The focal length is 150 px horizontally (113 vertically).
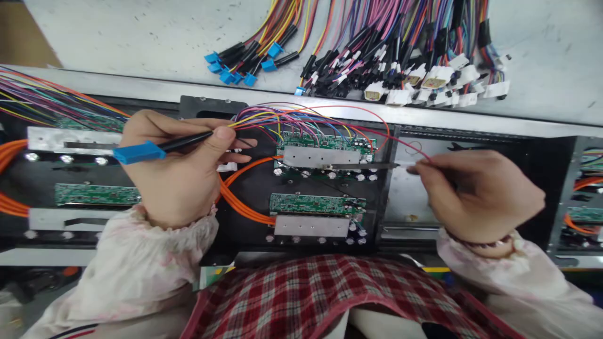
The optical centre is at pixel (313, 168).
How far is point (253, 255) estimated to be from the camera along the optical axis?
25.2 cm

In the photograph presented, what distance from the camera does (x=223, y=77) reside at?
0.23 m

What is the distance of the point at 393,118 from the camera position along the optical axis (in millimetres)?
245

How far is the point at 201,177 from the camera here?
4.93 inches

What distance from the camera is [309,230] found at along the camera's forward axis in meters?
0.22

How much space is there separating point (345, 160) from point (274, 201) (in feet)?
0.47

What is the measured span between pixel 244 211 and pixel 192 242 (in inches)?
2.90

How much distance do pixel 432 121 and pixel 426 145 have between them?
0.15 metres

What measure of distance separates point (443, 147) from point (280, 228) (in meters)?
0.46

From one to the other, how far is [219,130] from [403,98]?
26.5cm

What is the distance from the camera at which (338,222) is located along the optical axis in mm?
226

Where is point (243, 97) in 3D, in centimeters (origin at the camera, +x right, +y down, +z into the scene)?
(-10.1, -13.6, 21.3)

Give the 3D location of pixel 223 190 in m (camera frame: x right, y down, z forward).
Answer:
(-0.131, 0.042, 0.216)

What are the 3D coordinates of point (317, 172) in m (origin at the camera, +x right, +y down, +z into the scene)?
(0.008, 0.008, 0.244)

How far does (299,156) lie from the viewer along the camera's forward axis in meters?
0.21

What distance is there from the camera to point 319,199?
251 millimetres

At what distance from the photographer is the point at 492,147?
372mm

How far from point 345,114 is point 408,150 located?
23.0 cm
